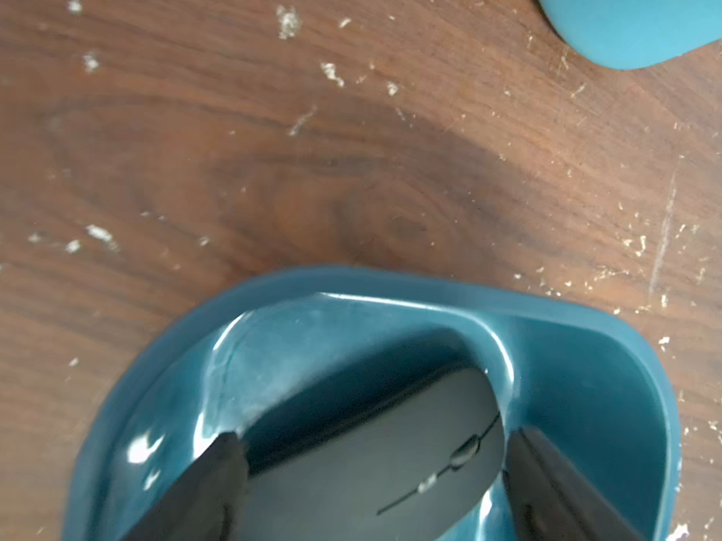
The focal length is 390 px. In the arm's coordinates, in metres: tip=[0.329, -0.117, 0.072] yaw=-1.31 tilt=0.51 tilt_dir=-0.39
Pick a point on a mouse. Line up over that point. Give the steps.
Mouse: pixel (355, 498)
Going straight down, the gripper lands at: (323, 366)
Offset right in the image ≈ 0.006 m
Offset up in the image ≈ -0.036 m
Image right, in the arm's axes = (cos(yaw), sin(yaw)) = (cos(-1.31), sin(-1.31)) = (0.258, -0.966)
Image up, in the arm's axes = (-sin(yaw), cos(yaw)) = (0.966, 0.258)
Move = offset right * image right + offset up * image up = 0.006 * (0.258, -0.966) + (-0.036) * (0.966, 0.258) = (-0.033, -0.015) m
Target = tip + move = (0.329, -0.117) + (-0.033, -0.015) = (0.296, -0.132) m
Distance to move = sqrt((-0.033)^2 + (-0.015)^2) = 0.036 m
Already lined up (within 0.02 m)? 0.036 >= 0.02, so no
